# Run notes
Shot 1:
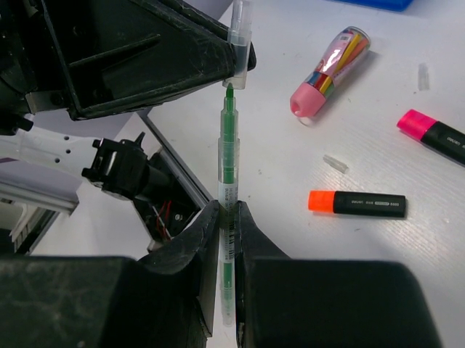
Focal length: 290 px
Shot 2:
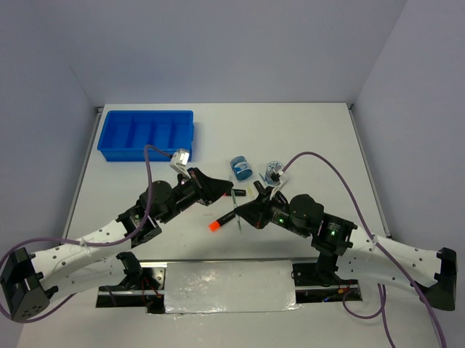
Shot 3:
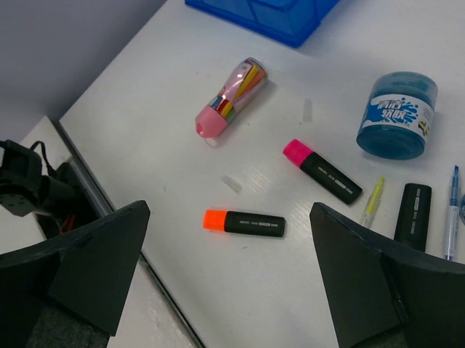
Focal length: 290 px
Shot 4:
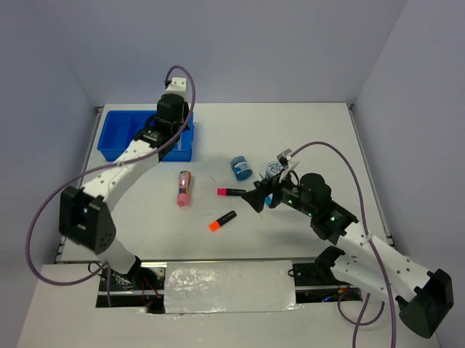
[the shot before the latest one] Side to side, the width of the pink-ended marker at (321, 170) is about three centimetres.
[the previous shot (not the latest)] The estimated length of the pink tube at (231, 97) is thirteen centimetres.
